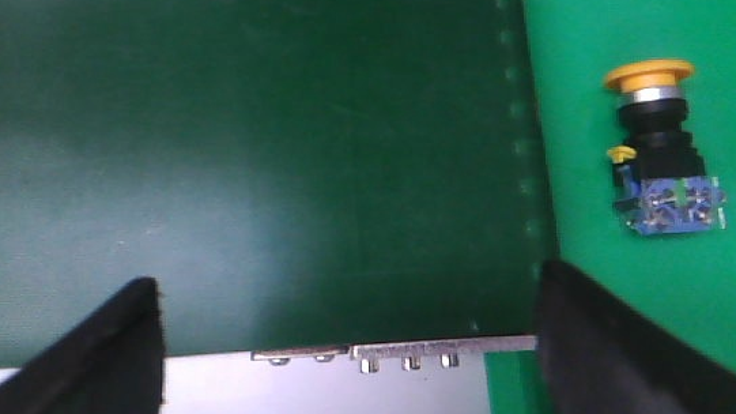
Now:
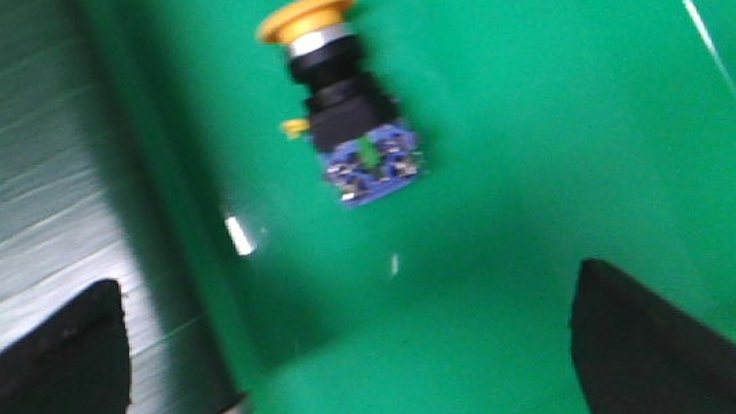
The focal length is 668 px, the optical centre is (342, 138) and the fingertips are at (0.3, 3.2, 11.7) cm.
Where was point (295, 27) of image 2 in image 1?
[639, 80]
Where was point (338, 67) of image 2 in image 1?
[664, 121]
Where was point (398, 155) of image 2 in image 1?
[702, 205]
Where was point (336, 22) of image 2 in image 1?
[674, 85]
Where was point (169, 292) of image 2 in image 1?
[545, 234]
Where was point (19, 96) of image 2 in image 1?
[486, 58]
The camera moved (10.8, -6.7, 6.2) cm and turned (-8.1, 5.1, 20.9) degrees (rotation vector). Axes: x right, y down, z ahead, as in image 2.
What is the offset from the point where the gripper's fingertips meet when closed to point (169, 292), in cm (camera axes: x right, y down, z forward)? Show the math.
In image 1: (545, 234)
Lens distortion: small
With the camera's turn undone = (545, 234) rotated by (8.1, -5.1, -20.9) degrees = (486, 74)
Disparity in x = 486 - 169 = 317 px
Pixels from centre = 486 - 342 = 144 px
Depth = (focal length * move right - pixels from centre * move ahead) / disparity = (668 * 10.8 - 144 * 6.2) / 317 = (7214.4 - 892.8) / 317 = 6321.6 / 317 = 19.9 cm
Right of the camera = (x - centre x) * depth / focal length = (169 - 342) * 19.9 / 668 = -5.2 cm
Down from the camera = (y - centre y) * depth / focal length = (292 - 138) * 19.9 / 668 = 4.6 cm
From the fingertips = (right, down, depth) - fingertips = (-5.2, 4.6, 19.9) - (0.3, 3.2, 11.7) = (-5.5, 1.4, 8.2) cm
Would the fingertips close on that exact spot? no
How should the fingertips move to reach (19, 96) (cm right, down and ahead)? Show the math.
In image 1: (486, 58)
Lens distortion: small
With the camera's turn undone = (486, 58) rotated by (8.1, -5.1, -20.9) degrees = (374, -73)
Disparity in x = 374 - 19 = 355 px
Pixels from centre = 374 - 342 = 32 px
Depth = (focal length * move right - pixels from centre * move ahead) / disparity = (668 * 10.8 - 32 * 6.2) / 355 = (7214.4 - 198.4) / 355 = 7016 / 355 = 19.8 cm
Right of the camera = (x - centre x) * depth / focal length = (19 - 342) * 19.8 / 668 = -9.6 cm
Down from the camera = (y - centre y) * depth / focal length = (96 - 138) * 19.8 / 668 = -1.2 cm
From the fingertips = (right, down, depth) - fingertips = (-9.6, -1.2, 19.8) - (0.3, 3.2, 11.7) = (-9.9, -4.4, 8.1) cm
Would the fingertips close on that exact spot? no
